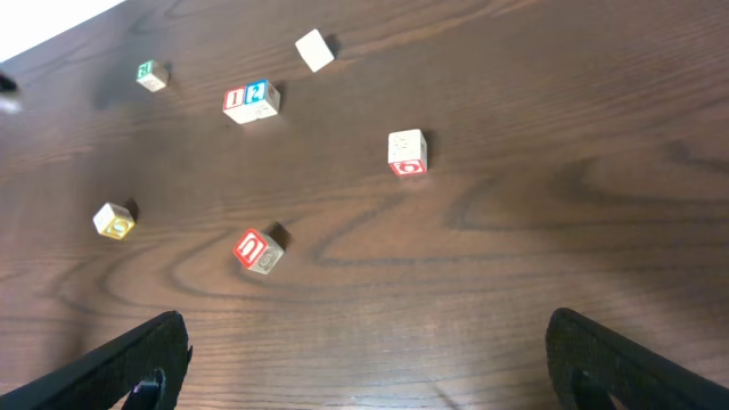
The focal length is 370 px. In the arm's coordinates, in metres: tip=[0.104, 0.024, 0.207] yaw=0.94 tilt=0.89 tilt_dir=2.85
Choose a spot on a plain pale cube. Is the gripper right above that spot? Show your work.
Plain pale cube: pixel (312, 47)
Spot straight below the gripper: (469, 350)
Gap right in the image ~ -0.140 m
Gap up in the image ~ 0.325 m
Image right, in the arm's axes = (cos(yaw), sin(yaw)) = (cos(0.94), sin(0.94)) = (0.590, 0.808)
Image up, in the arm's axes = (-sin(yaw), cos(yaw)) = (-0.808, 0.590)
Move = gap right * image right + gap up * image up = -0.140 * (0.590, 0.808) + 0.325 * (-0.808, 0.590) = (-0.345, 0.079) m
Target = tip + move = (0.104, 0.024) + (-0.345, 0.079) = (-0.241, 0.103) m
Distance to move = sqrt((-0.345)**2 + 0.079**2) = 0.354 m
Lined up (within 0.02 m)? 0.354 >= 0.02, so no
